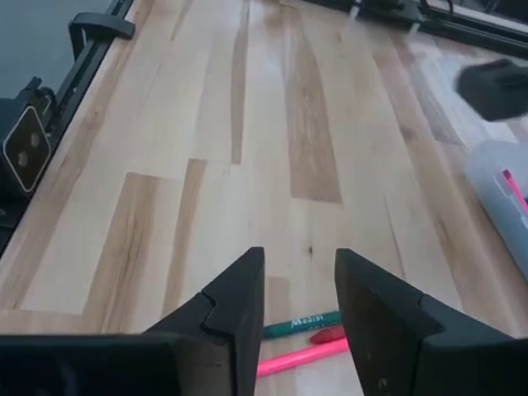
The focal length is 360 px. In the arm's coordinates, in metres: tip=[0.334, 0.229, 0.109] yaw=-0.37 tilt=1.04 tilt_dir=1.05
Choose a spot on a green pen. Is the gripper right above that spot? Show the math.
Green pen: at (301, 323)
Where the gripper would land: (230, 364)
Error right in the image ≈ 0.044 m
Error up in the image ≈ 0.028 m
Image right, in the arm's axes = (cos(yaw), sin(yaw)) = (cos(-0.37), sin(-0.37)) = (0.932, -0.362)
Image up, in the arm's axes = (-sin(yaw), cos(yaw)) = (0.362, 0.932)
Move = error right * image right + error up * image up = 0.044 * (0.932, -0.362) + 0.028 * (0.362, 0.932) = (0.051, 0.010) m
Goal = tip + move = (0.334, 0.229) + (0.051, 0.010) = (0.385, 0.239) m
Distance to move = sqrt(0.051^2 + 0.010^2) = 0.052 m
Lined up (within 0.02 m)? 0.052 >= 0.02, so no
